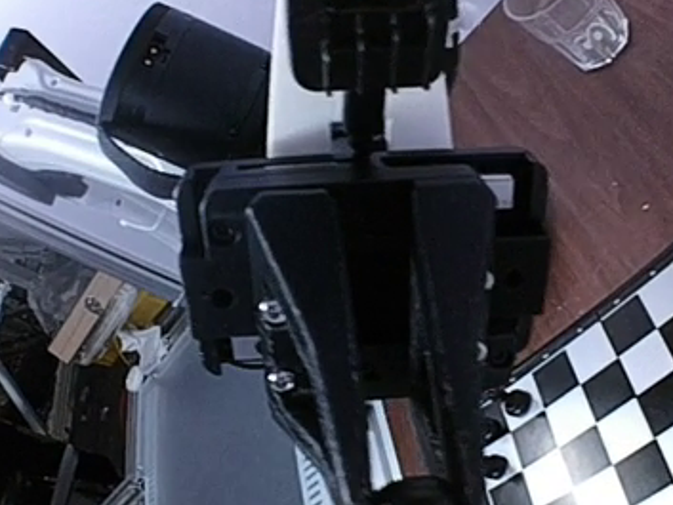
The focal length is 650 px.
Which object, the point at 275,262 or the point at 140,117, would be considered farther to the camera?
the point at 140,117

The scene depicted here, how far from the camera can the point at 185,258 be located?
16.9 cm

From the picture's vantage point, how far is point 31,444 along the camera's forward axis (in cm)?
225.2

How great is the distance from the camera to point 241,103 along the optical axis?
223 millimetres

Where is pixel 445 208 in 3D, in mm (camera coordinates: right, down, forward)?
(24, -10, 143)

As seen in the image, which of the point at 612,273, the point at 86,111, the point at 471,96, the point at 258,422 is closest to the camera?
the point at 86,111

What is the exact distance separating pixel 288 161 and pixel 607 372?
304 mm

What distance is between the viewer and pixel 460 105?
0.671 meters

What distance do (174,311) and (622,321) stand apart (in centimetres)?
84.1

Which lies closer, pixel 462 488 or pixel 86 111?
pixel 462 488

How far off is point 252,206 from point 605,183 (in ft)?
1.312

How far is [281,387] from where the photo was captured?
0.163 m

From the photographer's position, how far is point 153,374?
1051mm

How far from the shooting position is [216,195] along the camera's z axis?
0.156 metres

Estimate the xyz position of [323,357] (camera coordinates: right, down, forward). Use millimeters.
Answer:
(-3, 20, 121)

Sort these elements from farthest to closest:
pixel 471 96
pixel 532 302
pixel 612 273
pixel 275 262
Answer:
pixel 471 96, pixel 612 273, pixel 532 302, pixel 275 262

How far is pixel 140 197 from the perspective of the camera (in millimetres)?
510

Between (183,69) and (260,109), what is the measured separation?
31 mm

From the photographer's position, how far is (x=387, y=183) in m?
0.154

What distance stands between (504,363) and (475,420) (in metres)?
0.076

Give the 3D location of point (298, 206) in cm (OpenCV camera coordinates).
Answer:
(-0.9, -1.0, 14.6)

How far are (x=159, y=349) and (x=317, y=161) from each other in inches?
37.52

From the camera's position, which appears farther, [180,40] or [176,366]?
[176,366]
